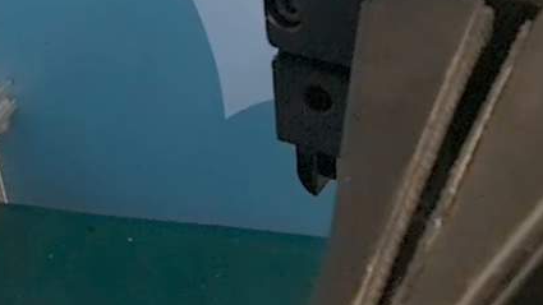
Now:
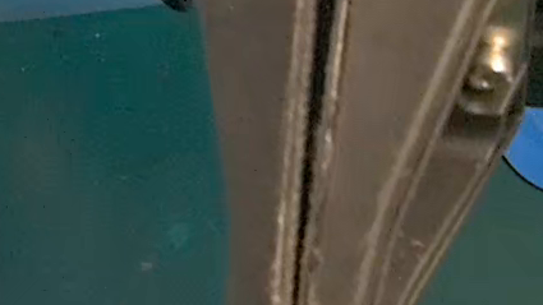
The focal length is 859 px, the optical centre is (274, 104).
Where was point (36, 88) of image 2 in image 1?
[57, 279]
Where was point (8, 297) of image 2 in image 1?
out of view
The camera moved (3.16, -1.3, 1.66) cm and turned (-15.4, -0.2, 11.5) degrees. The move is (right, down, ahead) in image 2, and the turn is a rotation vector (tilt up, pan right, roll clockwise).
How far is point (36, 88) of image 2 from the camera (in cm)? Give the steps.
Same point in image 1: (57, 279)
Lens distortion: small, but non-square pixels can throw off triangulation
Estimated depth ~ 71.0 cm
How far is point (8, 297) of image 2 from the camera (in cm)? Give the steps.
Same point in image 1: out of view, so can't triangulate
Estimated depth ~ 57.8 cm
